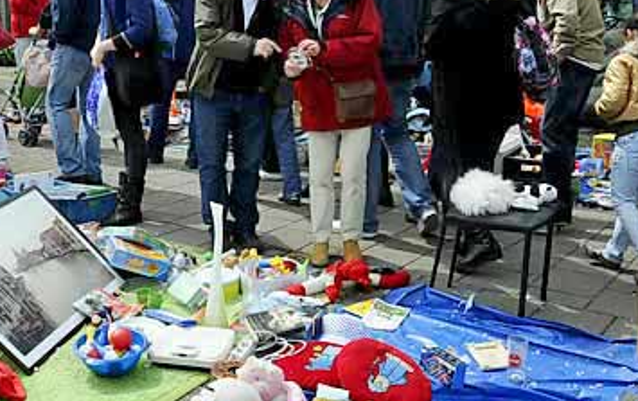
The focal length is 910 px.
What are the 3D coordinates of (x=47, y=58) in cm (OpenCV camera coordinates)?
(-247, -129, 815)

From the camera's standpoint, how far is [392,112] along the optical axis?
5.22 m

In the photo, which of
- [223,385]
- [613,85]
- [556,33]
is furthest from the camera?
[556,33]

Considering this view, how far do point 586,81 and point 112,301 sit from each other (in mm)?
3215

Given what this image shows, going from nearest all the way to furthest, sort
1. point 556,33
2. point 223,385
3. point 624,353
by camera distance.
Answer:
point 223,385 → point 624,353 → point 556,33

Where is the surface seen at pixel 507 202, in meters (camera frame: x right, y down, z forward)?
(0.88, 0.01, 4.32)

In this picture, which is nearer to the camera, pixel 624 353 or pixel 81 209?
pixel 624 353

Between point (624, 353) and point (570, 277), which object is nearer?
point (624, 353)

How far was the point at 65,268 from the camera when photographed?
421cm

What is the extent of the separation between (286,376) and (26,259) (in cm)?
137

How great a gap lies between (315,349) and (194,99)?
76.2 inches

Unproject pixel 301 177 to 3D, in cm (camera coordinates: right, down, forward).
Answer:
(-14, -18, 687)

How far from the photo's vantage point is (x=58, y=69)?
6355 millimetres

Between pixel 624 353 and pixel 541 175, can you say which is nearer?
pixel 624 353

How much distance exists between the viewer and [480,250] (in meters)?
5.03

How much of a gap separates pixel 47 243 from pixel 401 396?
6.20ft

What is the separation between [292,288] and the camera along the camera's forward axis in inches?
178

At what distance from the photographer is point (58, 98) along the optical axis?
6361 mm

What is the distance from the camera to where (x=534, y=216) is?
426 centimetres

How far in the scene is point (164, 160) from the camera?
7.79 m

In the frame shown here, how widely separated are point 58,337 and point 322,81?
1.87 m

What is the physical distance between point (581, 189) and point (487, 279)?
2.26 m

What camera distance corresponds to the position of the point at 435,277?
475 centimetres
